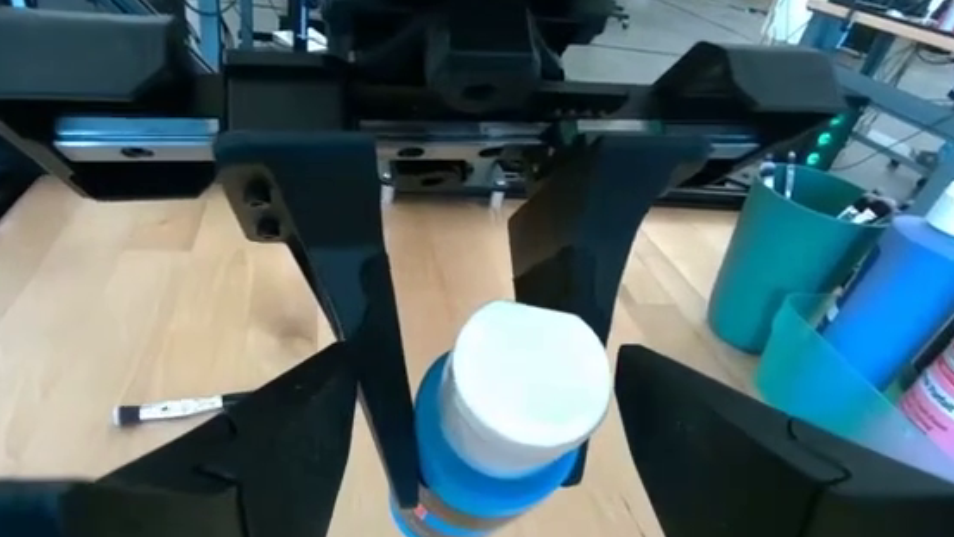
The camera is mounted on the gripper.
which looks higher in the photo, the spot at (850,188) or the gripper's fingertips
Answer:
The spot at (850,188)
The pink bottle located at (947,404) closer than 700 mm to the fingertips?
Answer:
Yes
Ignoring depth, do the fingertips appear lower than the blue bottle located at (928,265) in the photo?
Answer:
Yes
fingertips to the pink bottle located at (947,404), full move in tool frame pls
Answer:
250 mm right, 108 mm down and 148 mm forward
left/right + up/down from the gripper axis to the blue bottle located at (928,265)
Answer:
245 mm right and 43 mm down
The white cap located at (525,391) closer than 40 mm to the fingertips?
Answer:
Yes
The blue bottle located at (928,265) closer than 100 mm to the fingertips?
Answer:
No
